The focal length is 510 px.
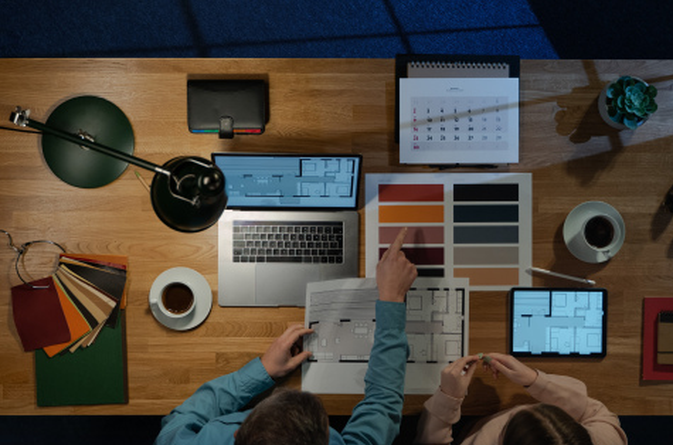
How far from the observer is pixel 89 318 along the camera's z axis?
60.8 inches

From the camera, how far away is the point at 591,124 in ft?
4.96

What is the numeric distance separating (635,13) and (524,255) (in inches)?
56.1

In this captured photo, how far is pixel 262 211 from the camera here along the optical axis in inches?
61.2

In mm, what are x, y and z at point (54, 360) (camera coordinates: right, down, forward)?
(-831, 410, 1547)

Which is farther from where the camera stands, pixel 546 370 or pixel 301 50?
pixel 301 50

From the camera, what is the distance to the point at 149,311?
1569 millimetres

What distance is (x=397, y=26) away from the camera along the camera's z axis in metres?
2.26

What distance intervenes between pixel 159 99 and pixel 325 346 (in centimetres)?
89

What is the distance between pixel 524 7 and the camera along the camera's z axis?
2.22 m

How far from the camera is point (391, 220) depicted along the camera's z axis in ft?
5.05

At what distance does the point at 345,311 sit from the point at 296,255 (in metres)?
0.22

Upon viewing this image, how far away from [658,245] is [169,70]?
1571mm

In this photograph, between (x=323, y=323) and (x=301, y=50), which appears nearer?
(x=323, y=323)

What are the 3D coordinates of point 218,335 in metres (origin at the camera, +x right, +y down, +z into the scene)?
(-0.36, 0.34, 1.56)

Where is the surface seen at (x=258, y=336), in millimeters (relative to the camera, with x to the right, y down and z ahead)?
(-236, 349, 1559)

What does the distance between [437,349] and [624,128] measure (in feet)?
2.88

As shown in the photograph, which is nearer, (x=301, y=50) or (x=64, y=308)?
(x=64, y=308)

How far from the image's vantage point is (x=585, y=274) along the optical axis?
150cm

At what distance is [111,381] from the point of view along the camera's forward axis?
1545 millimetres

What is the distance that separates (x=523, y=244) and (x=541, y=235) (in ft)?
0.21
